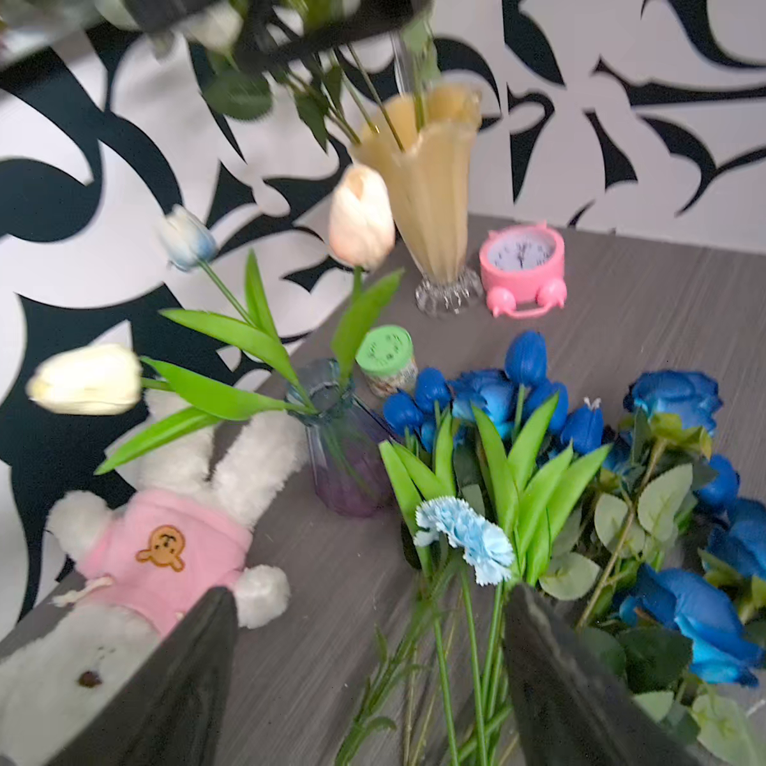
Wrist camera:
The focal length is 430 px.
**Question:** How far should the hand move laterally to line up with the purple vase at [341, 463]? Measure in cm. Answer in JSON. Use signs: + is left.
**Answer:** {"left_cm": 1.7}

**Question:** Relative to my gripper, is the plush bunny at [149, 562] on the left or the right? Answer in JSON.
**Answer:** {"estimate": "left"}

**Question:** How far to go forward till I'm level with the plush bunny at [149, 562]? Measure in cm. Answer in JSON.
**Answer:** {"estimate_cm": 18.8}

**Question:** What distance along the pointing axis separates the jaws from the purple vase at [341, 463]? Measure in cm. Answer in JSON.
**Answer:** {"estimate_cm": 22.2}

